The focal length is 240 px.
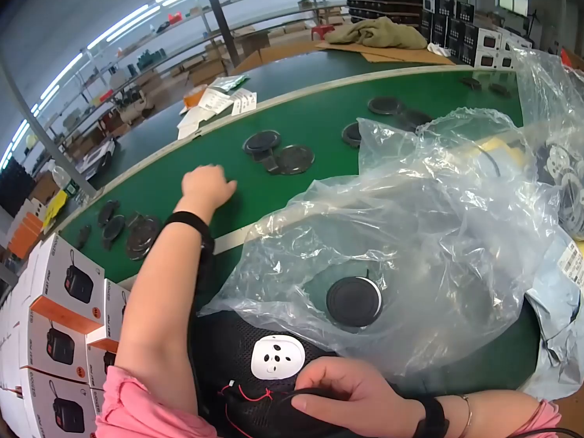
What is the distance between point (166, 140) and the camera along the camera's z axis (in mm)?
729

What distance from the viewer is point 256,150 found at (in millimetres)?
524

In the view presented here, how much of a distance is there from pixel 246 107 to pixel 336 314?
2.119 feet

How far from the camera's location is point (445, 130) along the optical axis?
0.802 ft

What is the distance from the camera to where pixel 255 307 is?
10.08 inches

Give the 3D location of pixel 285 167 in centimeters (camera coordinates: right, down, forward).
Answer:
(-1.5, -10.6, 49.0)

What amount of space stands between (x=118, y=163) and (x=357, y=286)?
1.002 m

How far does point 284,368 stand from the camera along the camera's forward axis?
22.3 centimetres

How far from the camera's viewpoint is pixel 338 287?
0.296m

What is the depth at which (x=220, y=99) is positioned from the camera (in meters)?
0.727

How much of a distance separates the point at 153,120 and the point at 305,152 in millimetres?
787

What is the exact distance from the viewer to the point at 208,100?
736 mm

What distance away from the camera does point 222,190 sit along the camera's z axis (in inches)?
14.33

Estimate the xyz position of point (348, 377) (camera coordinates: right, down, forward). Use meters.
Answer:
(0.044, 0.128, 0.161)

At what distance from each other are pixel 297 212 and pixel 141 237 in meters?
0.364

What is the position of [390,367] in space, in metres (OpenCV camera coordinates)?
(0.115, 0.176, 0.229)
